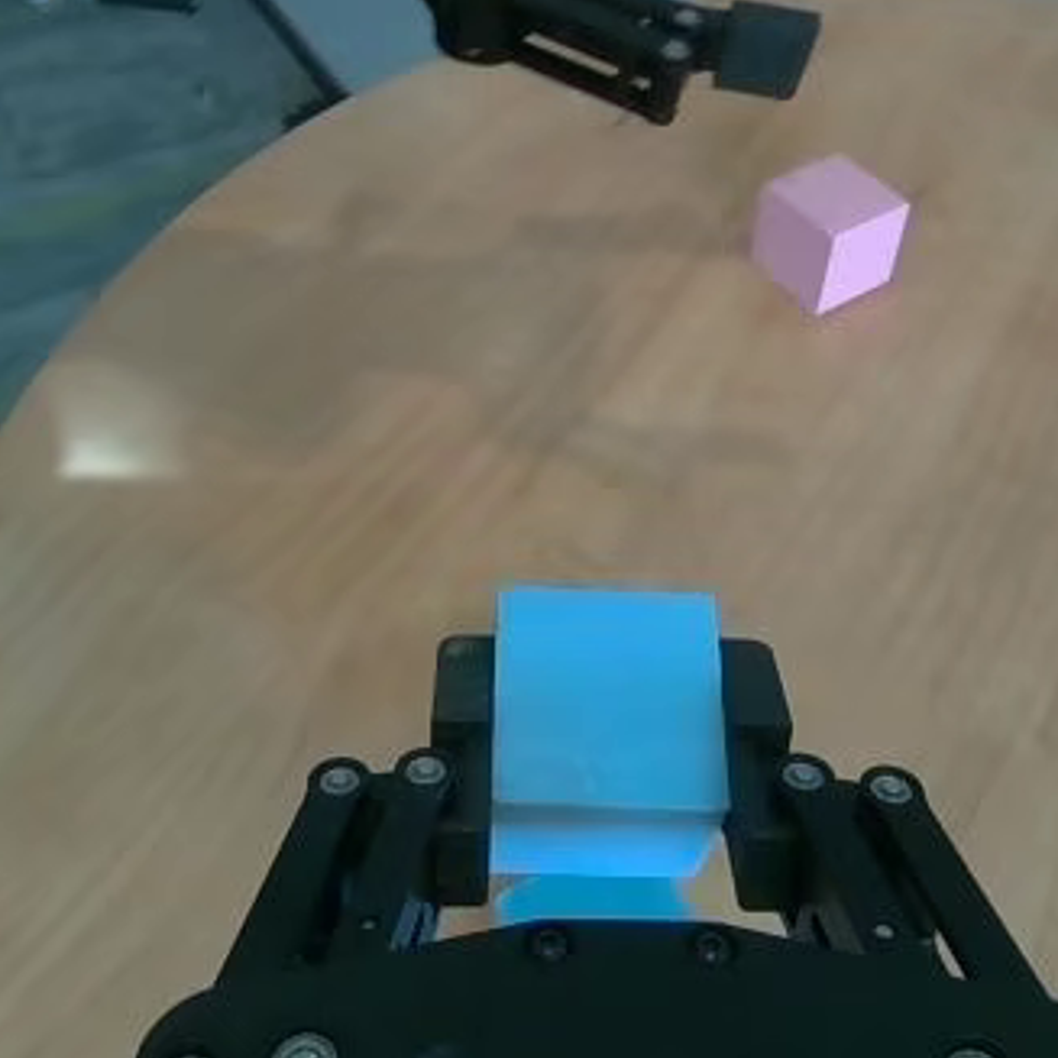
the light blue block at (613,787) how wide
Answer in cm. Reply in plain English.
Width-wise, the light blue block at (613,787) comes in at 3 centimeters.

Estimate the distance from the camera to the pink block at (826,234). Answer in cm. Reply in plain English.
The picture puts the pink block at (826,234) at a depth of 36 centimeters.

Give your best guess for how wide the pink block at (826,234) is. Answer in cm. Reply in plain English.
The breadth of the pink block at (826,234) is about 5 centimeters.

